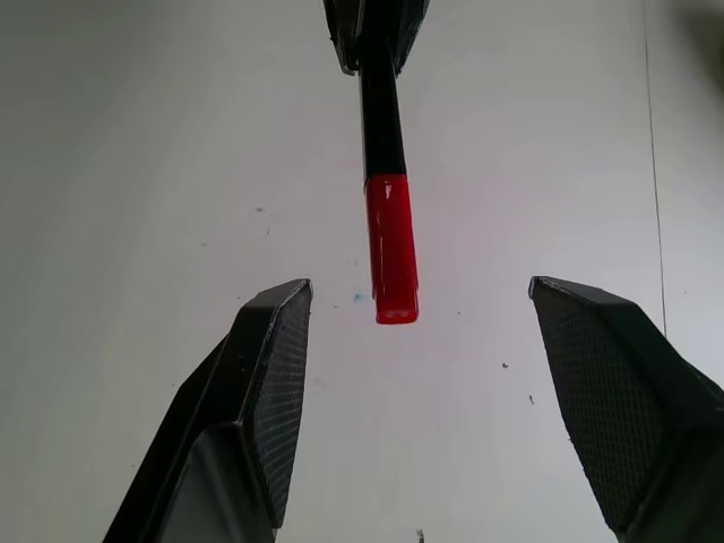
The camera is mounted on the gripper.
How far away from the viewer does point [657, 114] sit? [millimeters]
365 mm

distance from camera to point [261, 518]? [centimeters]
6.9 cm

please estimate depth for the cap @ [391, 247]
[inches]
4.1 in

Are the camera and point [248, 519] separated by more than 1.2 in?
Yes

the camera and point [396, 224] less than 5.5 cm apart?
No

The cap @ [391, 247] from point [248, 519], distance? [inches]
2.4 in

